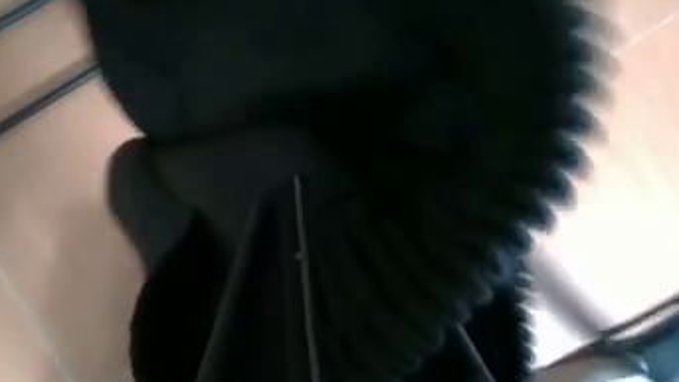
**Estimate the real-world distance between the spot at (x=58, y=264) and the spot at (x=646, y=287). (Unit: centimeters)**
Roughly 120.2 cm.

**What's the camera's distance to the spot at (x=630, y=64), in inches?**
The depth is 57.8 in.

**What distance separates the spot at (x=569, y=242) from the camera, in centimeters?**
140.0 cm or so.

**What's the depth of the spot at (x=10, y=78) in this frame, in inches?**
It's 45.4 in away.

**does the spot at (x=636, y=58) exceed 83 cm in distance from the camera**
yep

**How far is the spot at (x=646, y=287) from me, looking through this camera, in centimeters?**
Roughly 143.4 cm.

